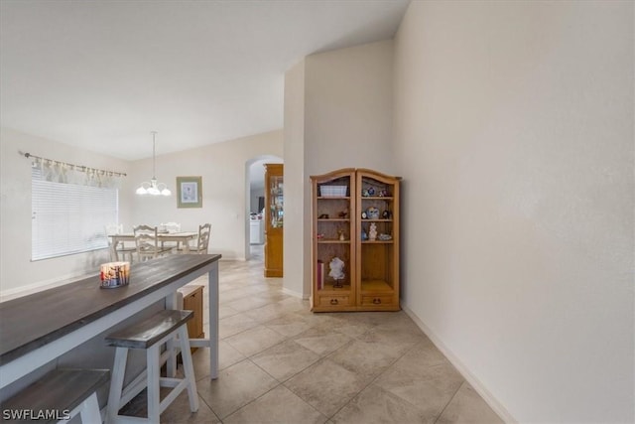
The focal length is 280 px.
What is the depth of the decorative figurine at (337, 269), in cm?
328.5
